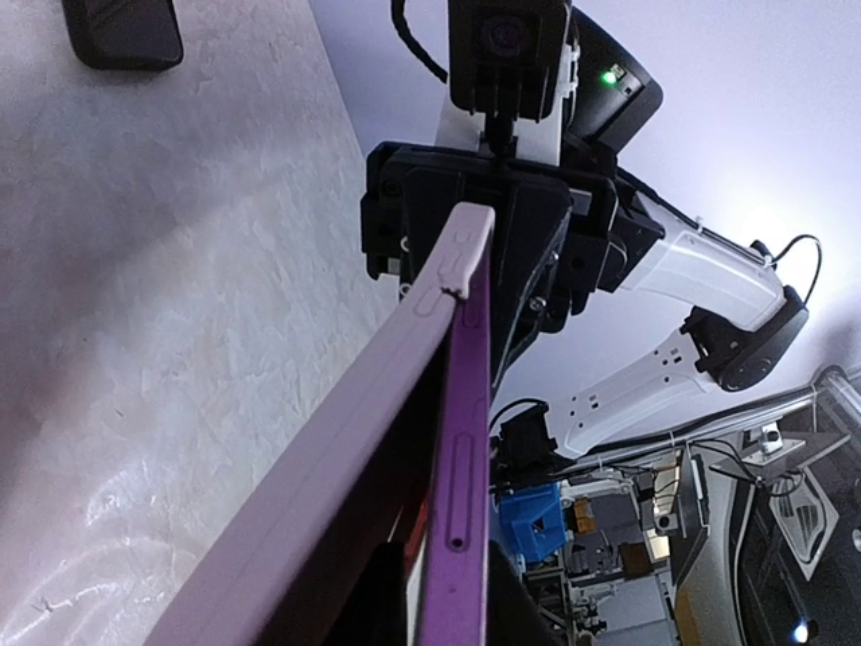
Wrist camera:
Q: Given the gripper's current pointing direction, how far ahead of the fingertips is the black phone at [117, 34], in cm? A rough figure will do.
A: Roughly 13 cm.
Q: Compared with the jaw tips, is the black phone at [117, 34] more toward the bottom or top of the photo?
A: Top.
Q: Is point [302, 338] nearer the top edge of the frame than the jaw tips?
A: Yes.
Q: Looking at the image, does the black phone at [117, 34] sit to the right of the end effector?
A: No.
